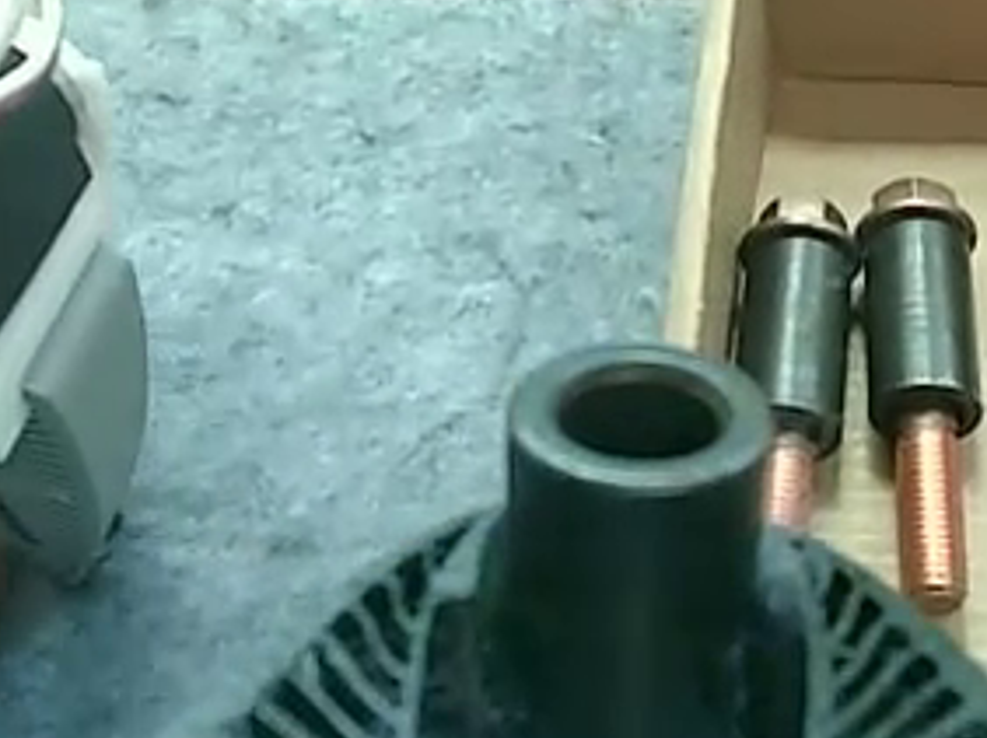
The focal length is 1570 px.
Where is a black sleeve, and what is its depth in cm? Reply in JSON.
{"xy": [621, 571], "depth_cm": 10.1}
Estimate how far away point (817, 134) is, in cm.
29.7
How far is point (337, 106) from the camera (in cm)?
31.0
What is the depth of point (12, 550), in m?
0.24
